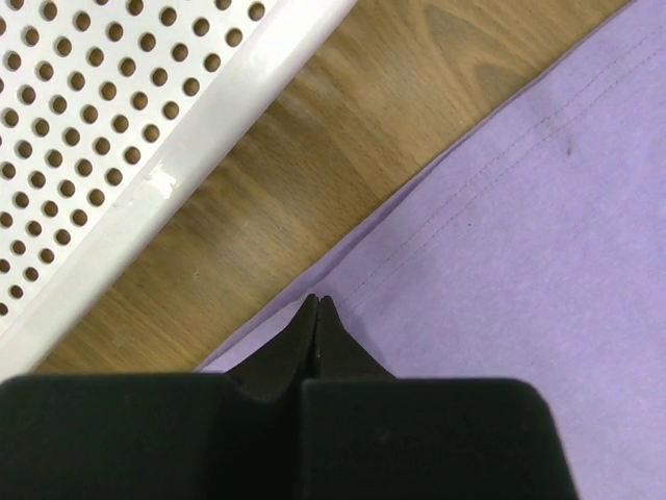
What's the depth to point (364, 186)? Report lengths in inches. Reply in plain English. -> Point (364, 186) lies at roughly 6.4 in from the camera.
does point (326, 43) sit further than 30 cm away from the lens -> no
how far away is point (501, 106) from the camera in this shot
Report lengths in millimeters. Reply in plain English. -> In camera coordinates, point (501, 106) has a depth of 152 mm.
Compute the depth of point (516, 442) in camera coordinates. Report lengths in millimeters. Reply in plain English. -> The camera is separated from point (516, 442) by 30 mm.
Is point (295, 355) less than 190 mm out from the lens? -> yes
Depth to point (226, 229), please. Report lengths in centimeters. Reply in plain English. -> The distance between the lens and point (226, 229) is 16.9 cm.
